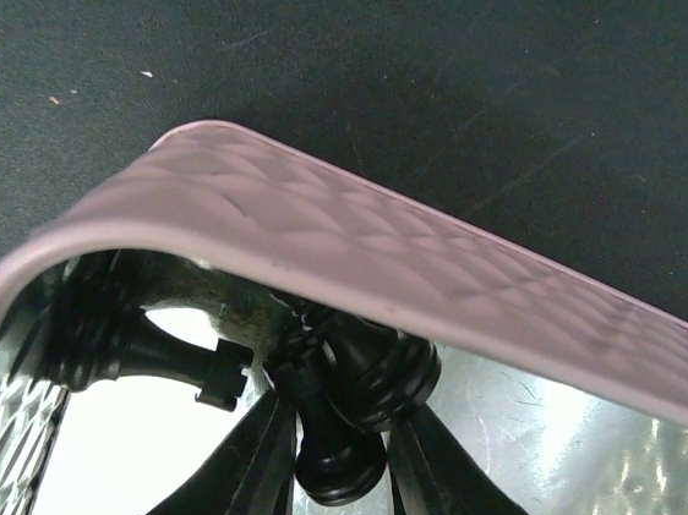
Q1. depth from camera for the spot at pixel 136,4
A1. I'd estimate 0.070 meters.

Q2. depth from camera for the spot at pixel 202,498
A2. I'd estimate 0.057 meters.

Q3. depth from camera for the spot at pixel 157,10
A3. I'd estimate 0.071 meters.

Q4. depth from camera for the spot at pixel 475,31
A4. I'd estimate 0.077 meters.

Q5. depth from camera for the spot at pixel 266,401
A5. I'd estimate 0.085 meters.

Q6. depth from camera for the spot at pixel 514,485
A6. I'd estimate 0.115 meters.

